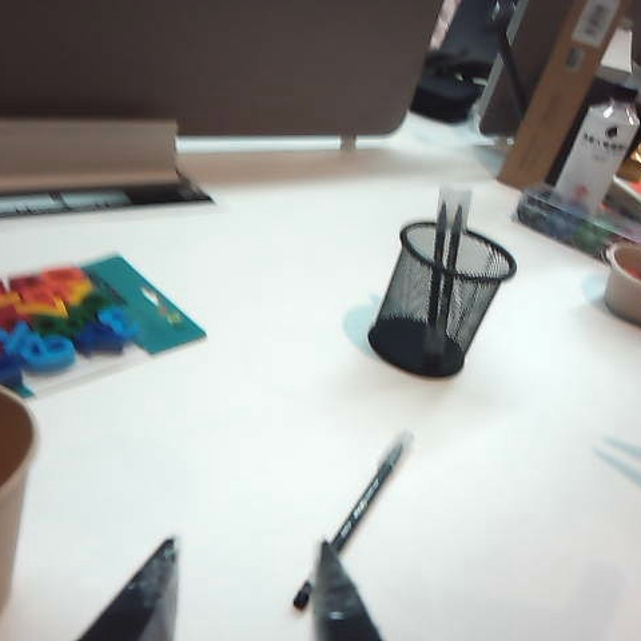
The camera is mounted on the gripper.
Looking at the image, how far left or right of the fingertips is the pen at 359,504 in cm? Leave out the unit. Count right as positive.
=> 3.9
How far past the fingertips, in the pointing direction, is the pen at 359,504 in cm? Leave out the unit.
=> 19.5
